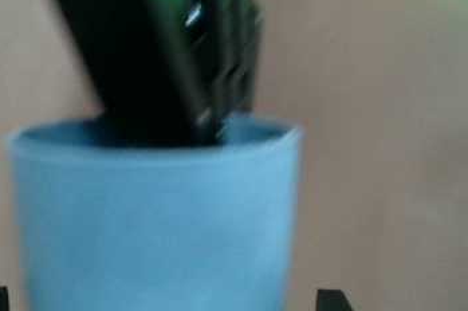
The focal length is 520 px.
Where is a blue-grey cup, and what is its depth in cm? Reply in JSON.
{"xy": [156, 248], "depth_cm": 13.8}
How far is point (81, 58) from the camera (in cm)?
15.6
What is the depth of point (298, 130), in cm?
57.9
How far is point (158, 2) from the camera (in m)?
0.145
